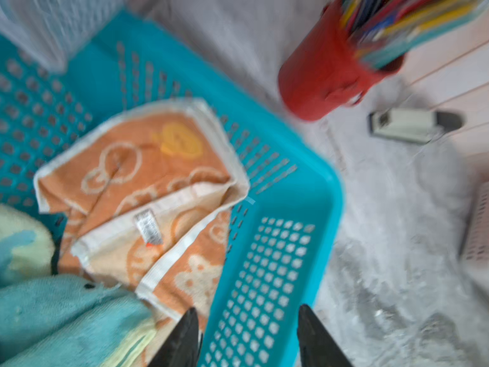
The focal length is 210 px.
If the gripper slid straight sideways into the barcode label at <144, 218>, which side of the barcode label at <144, 218>, as the camera sees it, would take the hit, left or right? Answer: right
Is the white basket at <49, 28> most distant from the right or left edge of the photo? Answer: right
Is it false that the white basket at <49, 28> sits right of the photo's centre? Answer: yes
